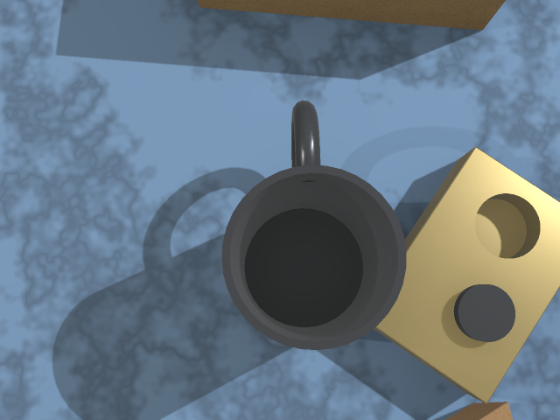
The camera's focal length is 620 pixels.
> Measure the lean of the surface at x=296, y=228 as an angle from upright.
90°
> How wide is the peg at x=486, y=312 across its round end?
1 in
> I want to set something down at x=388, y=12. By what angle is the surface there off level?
90°
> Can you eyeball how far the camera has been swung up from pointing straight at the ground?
8°
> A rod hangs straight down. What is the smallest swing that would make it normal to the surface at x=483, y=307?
0°
